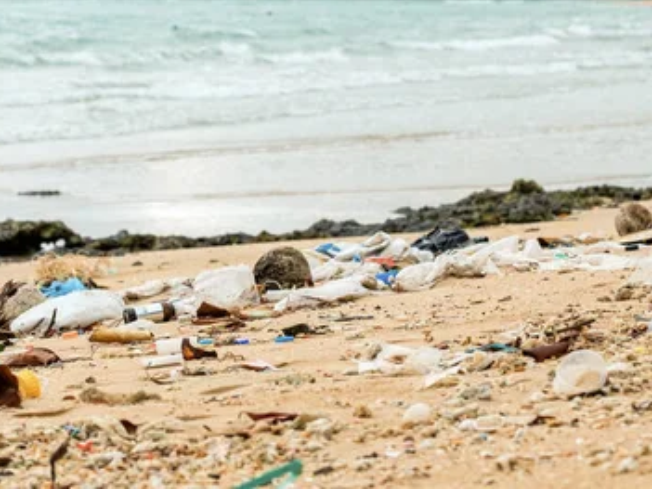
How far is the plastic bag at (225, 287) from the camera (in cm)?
757.8
